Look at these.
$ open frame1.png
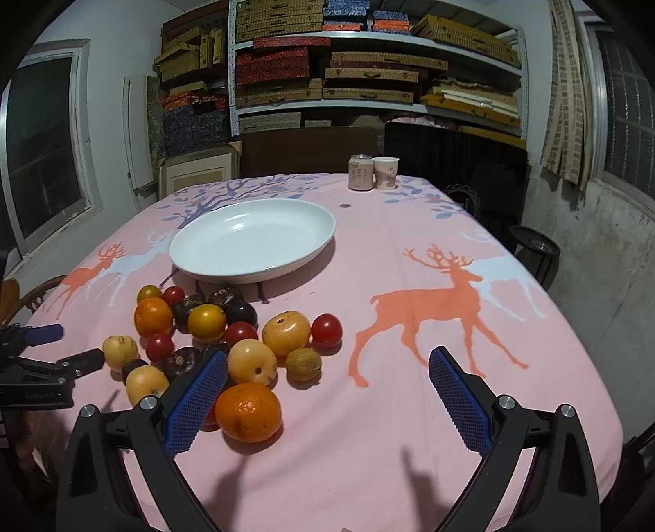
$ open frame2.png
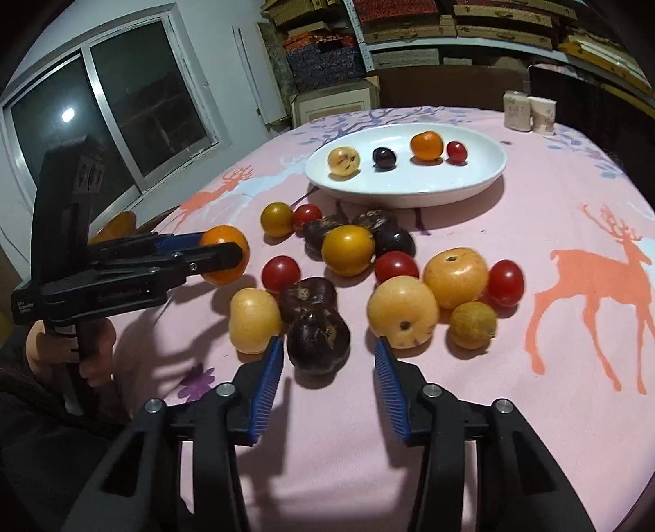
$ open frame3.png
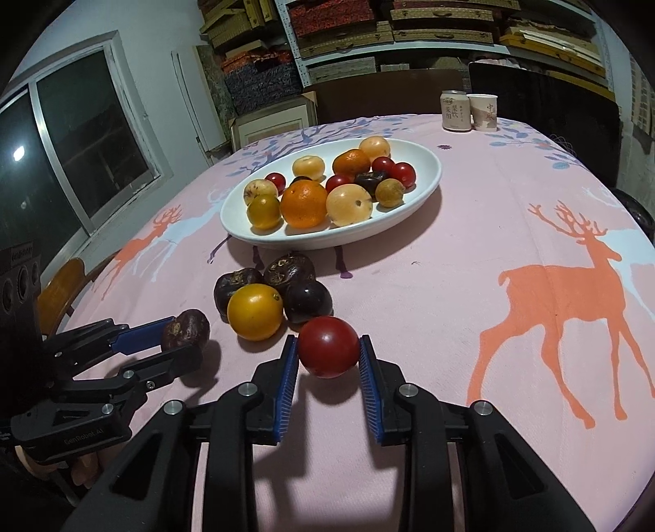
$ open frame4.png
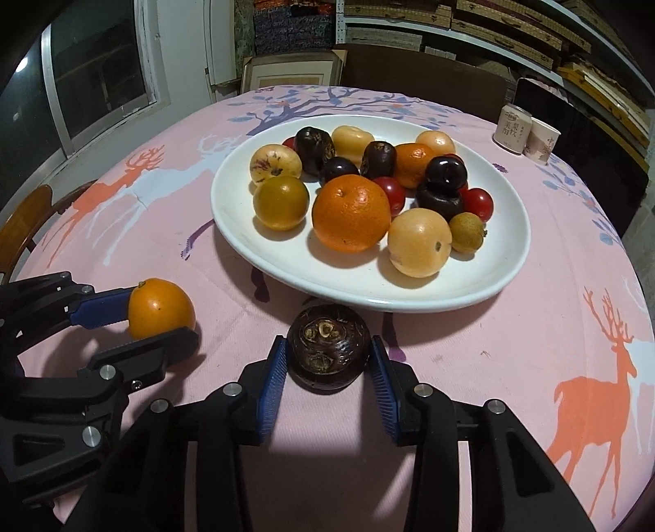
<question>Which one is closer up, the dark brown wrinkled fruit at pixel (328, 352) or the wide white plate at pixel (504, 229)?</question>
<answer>The dark brown wrinkled fruit is nearer.</answer>
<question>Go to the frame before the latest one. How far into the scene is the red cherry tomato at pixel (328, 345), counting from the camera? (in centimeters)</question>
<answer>Depth: 10.9 cm.</answer>
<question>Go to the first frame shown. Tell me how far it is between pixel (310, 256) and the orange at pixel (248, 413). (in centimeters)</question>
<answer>They're about 20.3 cm apart.</answer>
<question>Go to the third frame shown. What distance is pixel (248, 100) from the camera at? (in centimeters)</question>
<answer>Estimated at 138.2 cm.</answer>
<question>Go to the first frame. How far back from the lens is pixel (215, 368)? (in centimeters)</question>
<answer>About 9.4 cm.</answer>
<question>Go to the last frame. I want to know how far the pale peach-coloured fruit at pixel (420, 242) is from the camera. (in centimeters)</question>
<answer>Roughly 12.8 cm.</answer>
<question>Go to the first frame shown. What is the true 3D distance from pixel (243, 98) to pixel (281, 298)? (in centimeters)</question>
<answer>Around 152.9 cm, point to point.</answer>
